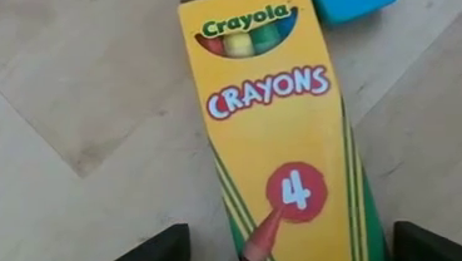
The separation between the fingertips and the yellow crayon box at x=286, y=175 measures 2.4 cm.
